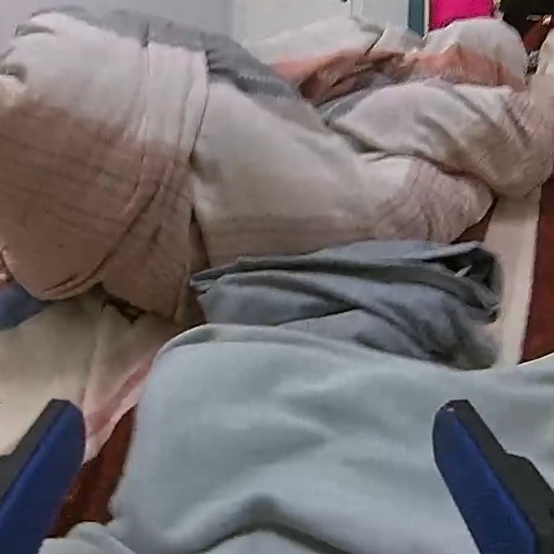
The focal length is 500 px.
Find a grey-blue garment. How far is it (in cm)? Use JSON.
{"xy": [361, 292], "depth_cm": 37.2}
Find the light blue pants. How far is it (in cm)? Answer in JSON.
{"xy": [393, 501], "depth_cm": 15.8}
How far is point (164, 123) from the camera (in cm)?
40.6
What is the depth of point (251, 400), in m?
0.182
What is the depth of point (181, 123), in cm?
42.1
